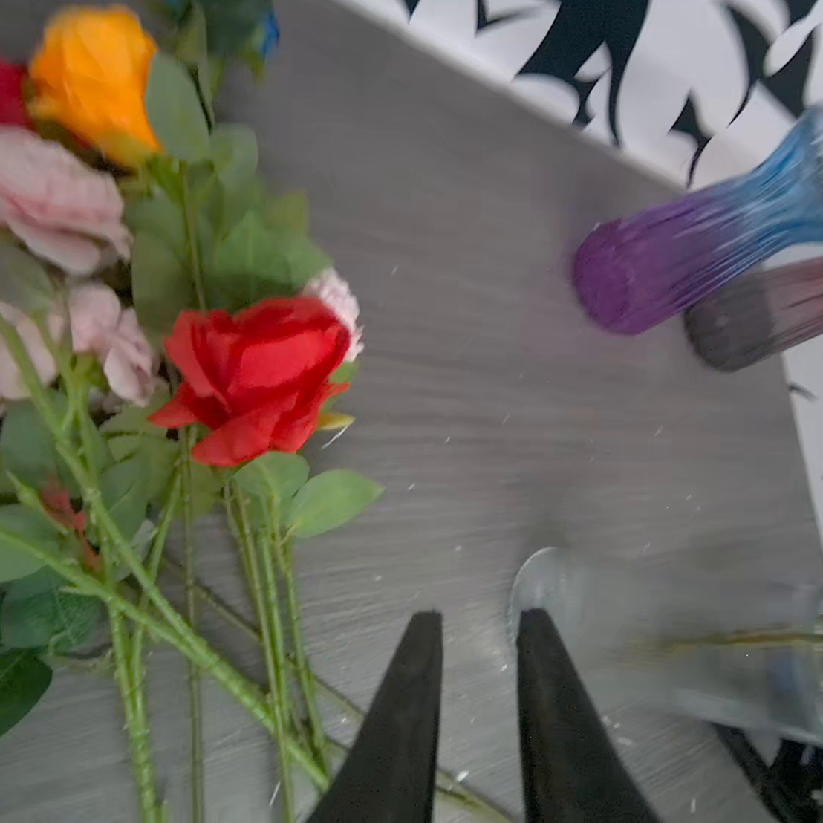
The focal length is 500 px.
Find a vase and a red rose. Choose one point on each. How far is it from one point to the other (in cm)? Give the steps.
Vase: at (659, 258), depth ≈ 42.5 cm
Red rose: at (258, 363), depth ≈ 20.9 cm
Offset across the image ≈ 26.1 cm
Depth offset = 42.5 - 20.9 = 21.6 cm
Total distance = √(offset across the image² + depth offset²) = √(26.1² + 21.6²) = 33.9 cm
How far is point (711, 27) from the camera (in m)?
0.503
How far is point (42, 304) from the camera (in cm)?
19.7
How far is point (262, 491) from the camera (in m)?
0.235
